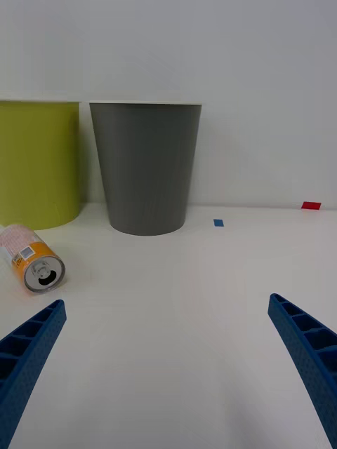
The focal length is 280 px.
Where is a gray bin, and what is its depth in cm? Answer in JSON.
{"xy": [147, 168], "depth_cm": 45.3}
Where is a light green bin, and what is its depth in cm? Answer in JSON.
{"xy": [39, 165], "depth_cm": 47.4}
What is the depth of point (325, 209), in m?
0.674
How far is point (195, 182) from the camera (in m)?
0.656
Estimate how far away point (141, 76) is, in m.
0.566
